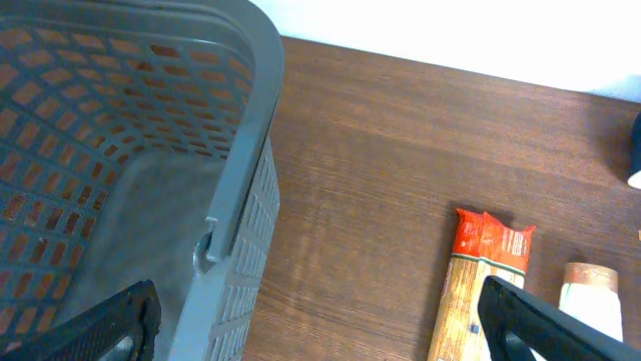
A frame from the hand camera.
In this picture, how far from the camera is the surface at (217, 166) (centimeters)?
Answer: 45.5 centimeters.
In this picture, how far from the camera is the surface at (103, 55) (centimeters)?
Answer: 28.6 centimeters.
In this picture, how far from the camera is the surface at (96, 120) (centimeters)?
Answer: 37.7 centimeters.
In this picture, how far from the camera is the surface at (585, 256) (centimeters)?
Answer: 41.6 centimeters.
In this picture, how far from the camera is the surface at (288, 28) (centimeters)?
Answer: 55.9 centimeters.
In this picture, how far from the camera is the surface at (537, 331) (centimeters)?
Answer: 7.0 centimeters.
